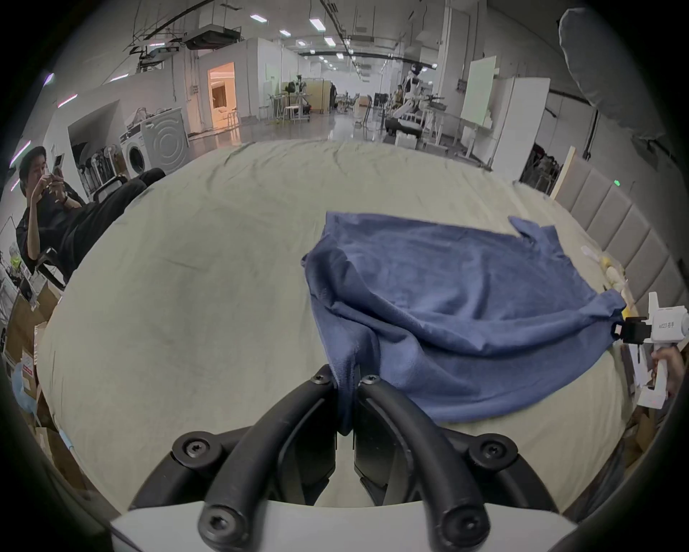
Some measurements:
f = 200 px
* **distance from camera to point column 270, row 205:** 35.4 cm
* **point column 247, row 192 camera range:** 39.3 cm
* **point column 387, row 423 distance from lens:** 6.1 cm
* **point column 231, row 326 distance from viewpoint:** 19.6 cm
